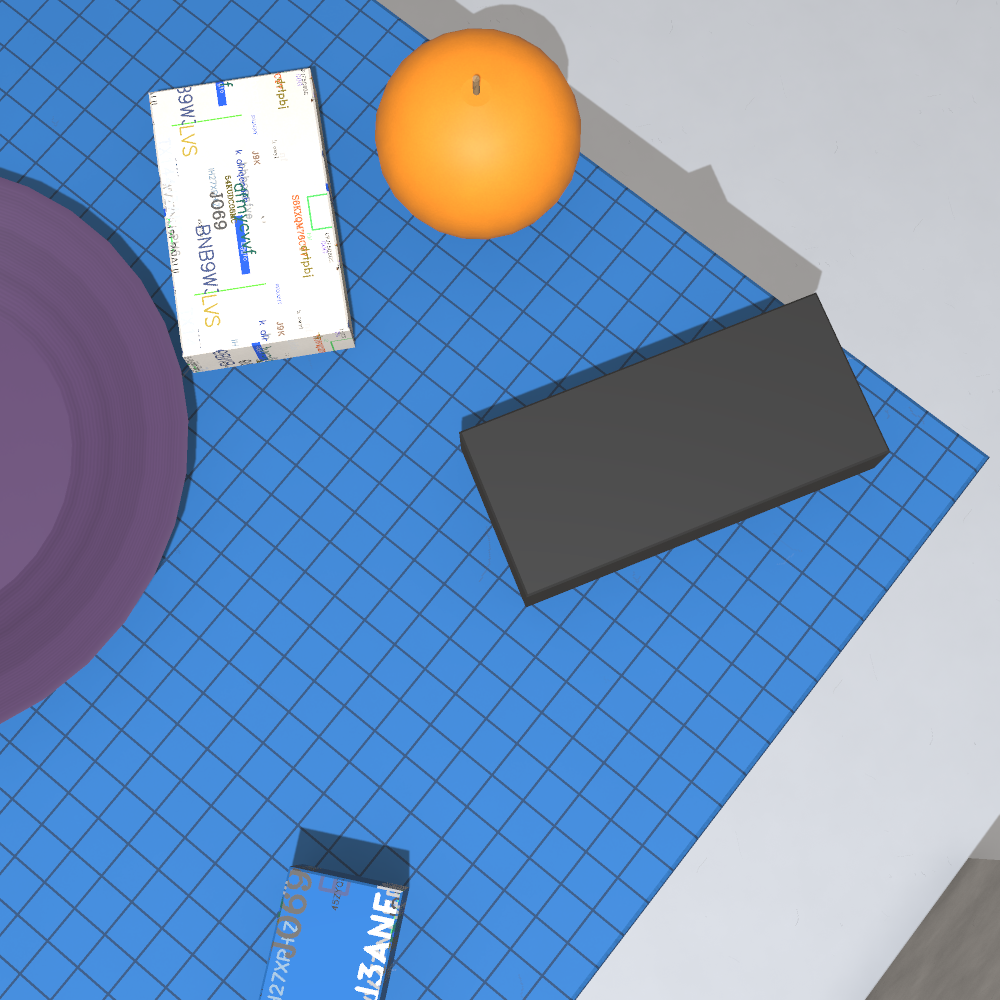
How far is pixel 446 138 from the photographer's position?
1.841 ft

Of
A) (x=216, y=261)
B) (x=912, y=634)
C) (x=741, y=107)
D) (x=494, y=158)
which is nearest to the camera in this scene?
(x=494, y=158)

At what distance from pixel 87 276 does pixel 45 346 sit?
0.106ft

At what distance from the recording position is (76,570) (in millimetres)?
588

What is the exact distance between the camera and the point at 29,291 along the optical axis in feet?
2.006

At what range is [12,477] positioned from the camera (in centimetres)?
60.2

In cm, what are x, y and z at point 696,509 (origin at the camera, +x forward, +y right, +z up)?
(57.3, 7.1, -0.3)

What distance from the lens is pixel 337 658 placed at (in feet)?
1.941

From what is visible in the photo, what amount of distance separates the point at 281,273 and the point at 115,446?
9.0 centimetres

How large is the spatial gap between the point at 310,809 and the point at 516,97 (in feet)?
0.876

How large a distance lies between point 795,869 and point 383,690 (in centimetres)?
90.1

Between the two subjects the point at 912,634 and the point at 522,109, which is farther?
the point at 912,634

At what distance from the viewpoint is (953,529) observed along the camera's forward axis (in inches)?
57.46

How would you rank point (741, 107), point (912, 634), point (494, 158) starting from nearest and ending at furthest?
point (494, 158) < point (912, 634) < point (741, 107)

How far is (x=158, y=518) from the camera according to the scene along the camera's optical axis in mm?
581

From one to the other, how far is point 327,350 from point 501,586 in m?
0.114

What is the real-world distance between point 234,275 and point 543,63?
0.139m

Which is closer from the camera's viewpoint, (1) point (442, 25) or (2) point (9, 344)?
(2) point (9, 344)

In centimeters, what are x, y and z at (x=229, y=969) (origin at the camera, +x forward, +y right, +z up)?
(56.9, -9.7, -16.8)

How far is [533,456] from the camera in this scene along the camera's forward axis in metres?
0.578

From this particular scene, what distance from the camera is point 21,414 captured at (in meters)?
0.607

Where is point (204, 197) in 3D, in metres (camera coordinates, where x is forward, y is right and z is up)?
(0.604, -0.112, 0.115)

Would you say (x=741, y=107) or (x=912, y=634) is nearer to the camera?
(x=912, y=634)
